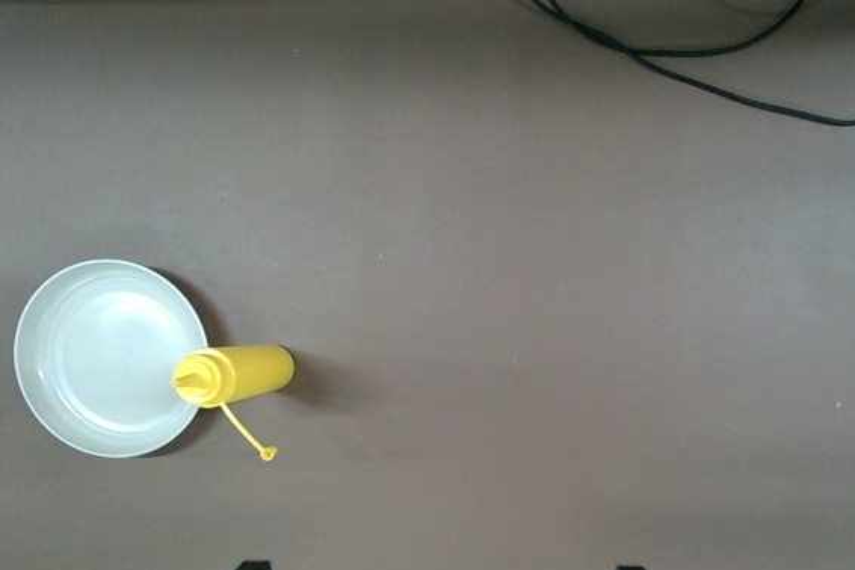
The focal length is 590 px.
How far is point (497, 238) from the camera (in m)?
0.580
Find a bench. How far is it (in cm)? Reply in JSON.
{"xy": [604, 272], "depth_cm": 57.9}
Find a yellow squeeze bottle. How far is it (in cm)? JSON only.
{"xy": [236, 372], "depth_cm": 46.6}
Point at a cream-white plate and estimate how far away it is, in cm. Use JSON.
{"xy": [89, 354], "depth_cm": 59.5}
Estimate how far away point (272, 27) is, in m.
0.573
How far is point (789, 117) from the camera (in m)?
0.562
